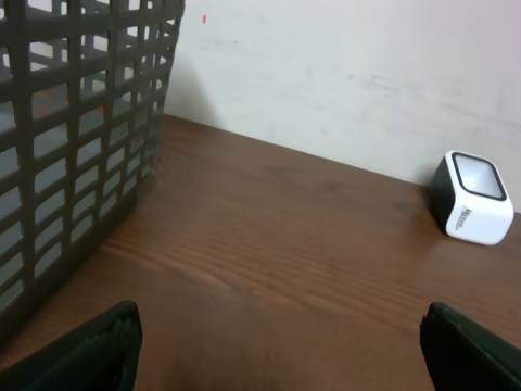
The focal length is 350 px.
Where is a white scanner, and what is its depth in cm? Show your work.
Position in the image: (472, 198)
Opposite edges: (429, 188), (512, 208)
Size in pixels = √((512 - 429)² + (208 - 188)²) = 85 px
Actual size ≈ 12.1 cm
Distance = focal length · actual size / size in pixels = 350 · 12.1 / 85 = 49.8 cm
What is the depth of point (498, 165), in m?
0.595
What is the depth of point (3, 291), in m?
0.199
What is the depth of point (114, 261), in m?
0.317
